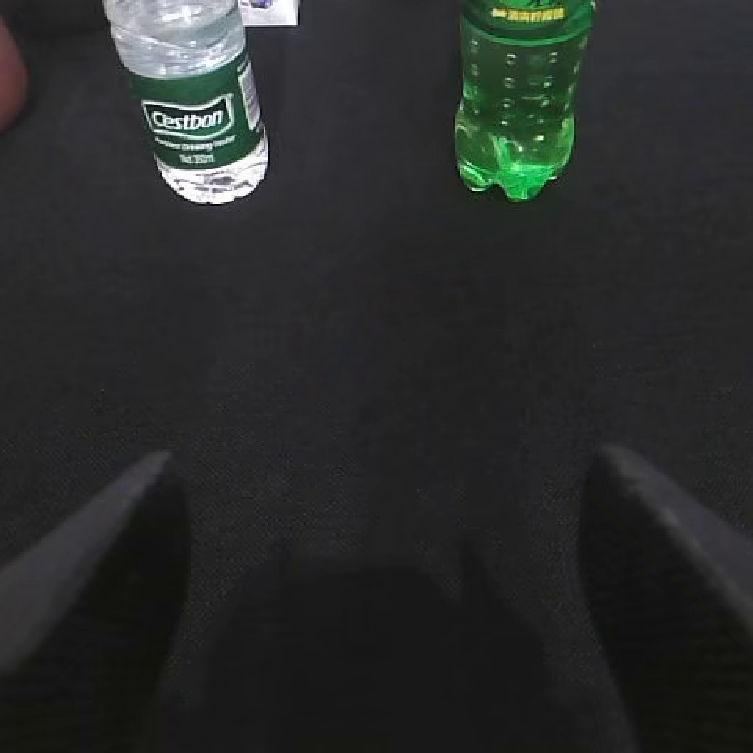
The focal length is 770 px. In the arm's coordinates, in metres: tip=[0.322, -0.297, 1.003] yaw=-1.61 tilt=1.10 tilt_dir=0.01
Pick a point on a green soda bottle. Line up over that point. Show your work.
Green soda bottle: pixel (523, 46)
Going straight down, the gripper lands at: (428, 740)
Gap right in the picture ≈ 0.055 m
Gap up in the picture ≈ 0.243 m
Picture right, in the arm's axes = (cos(yaw), sin(yaw)) = (cos(-1.61), sin(-1.61)) = (-0.039, -0.999)
Picture up, in the arm's axes = (-sin(yaw), cos(yaw)) = (0.999, -0.039)
Move = gap right * picture right + gap up * picture up = 0.055 * (-0.039, -0.999) + 0.243 * (0.999, -0.039) = (0.241, -0.064) m
New position = tip + move = (0.322, -0.297) + (0.241, -0.064) = (0.563, -0.361) m
Distance to move = sqrt(0.241^2 + (-0.064)^2) = 0.249 m
Lined up before the move (within 0.02 m)? 0.249 >= 0.02, so no
